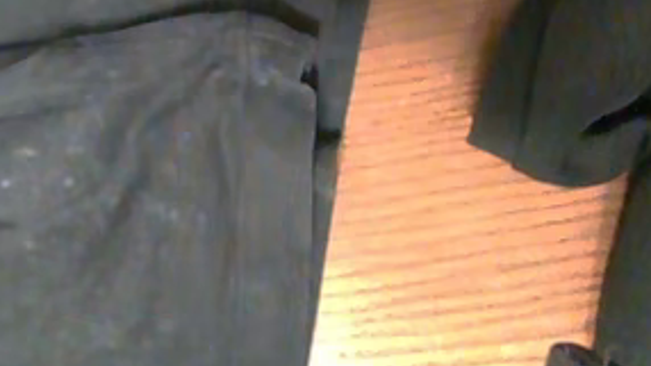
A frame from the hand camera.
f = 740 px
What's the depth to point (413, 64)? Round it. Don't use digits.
ten inches
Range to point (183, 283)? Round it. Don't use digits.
ten inches
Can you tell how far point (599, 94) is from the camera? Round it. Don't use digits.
nine inches
